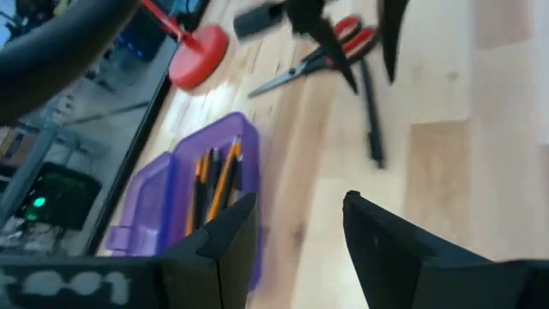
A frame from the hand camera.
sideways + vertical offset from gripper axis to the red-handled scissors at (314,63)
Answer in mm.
right: 38, then up: 47
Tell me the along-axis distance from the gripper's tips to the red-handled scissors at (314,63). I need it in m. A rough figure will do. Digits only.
0.28
